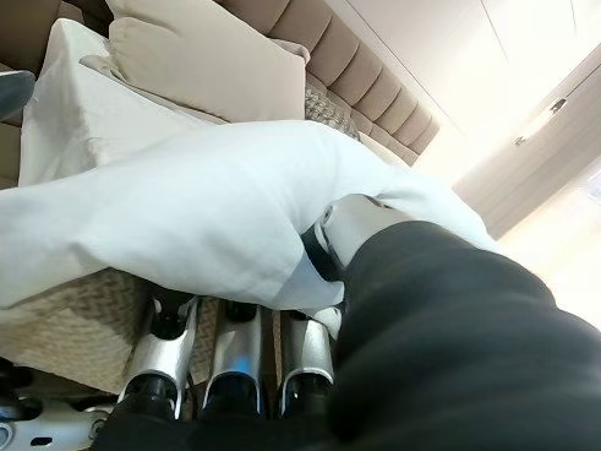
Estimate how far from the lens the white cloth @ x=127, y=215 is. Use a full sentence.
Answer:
Measured from the camera, the white cloth @ x=127, y=215 is 3.3 in away.
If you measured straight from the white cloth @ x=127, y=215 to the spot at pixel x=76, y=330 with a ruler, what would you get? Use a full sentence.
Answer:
The straight-line distance between the white cloth @ x=127, y=215 and the spot at pixel x=76, y=330 is 1.4 in.
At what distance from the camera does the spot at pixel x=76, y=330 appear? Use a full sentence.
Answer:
In camera coordinates, the spot at pixel x=76, y=330 has a depth of 3.6 in.
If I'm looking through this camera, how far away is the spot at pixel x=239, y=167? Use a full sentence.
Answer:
Along the camera's viewing axis, the spot at pixel x=239, y=167 is 3.8 in out.
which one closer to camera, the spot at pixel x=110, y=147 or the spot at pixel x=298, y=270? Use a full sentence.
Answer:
Between the spot at pixel x=110, y=147 and the spot at pixel x=298, y=270, the lens is nearest to the spot at pixel x=298, y=270.
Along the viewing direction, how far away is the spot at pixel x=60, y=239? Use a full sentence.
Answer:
Looking through the camera, the spot at pixel x=60, y=239 is about 3.1 in away.
